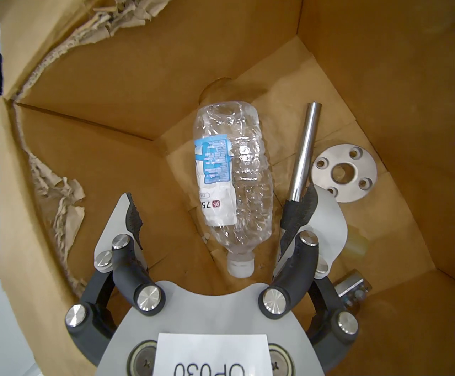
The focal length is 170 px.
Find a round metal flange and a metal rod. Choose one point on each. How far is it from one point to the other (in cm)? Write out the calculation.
Round metal flange: pixel (345, 170), depth: about 17.6 cm
Metal rod: pixel (304, 154), depth: about 18.0 cm
Difference across the image: about 4.8 cm
Depth difference = 18.0 - 17.6 = 0.4 cm
Straight-line distance = sqrt(difference across the image^2 + depth difference^2) = sqrt(4.8^2 + 0.4^2) = 4.8 cm
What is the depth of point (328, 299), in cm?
7.6
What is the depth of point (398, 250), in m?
0.17
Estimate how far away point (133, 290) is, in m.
0.07
